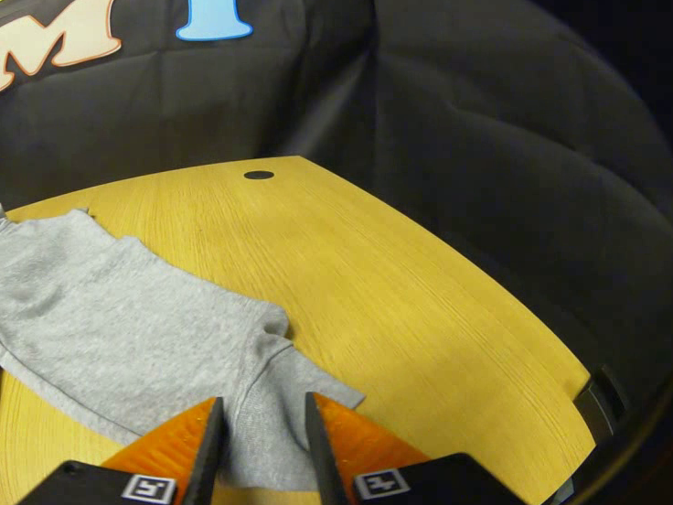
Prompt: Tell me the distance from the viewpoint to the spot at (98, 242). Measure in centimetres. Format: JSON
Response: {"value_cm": 26.2}

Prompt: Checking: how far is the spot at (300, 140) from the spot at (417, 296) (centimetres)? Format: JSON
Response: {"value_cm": 62.3}

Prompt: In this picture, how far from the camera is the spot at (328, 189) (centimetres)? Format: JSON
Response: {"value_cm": 50.6}

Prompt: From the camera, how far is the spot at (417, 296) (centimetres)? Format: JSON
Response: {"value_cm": 26.3}

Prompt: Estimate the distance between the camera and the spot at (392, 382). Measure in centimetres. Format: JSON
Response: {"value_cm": 17.4}

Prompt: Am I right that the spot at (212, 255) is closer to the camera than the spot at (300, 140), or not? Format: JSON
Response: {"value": true}

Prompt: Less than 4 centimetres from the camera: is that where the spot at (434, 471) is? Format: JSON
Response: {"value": false}

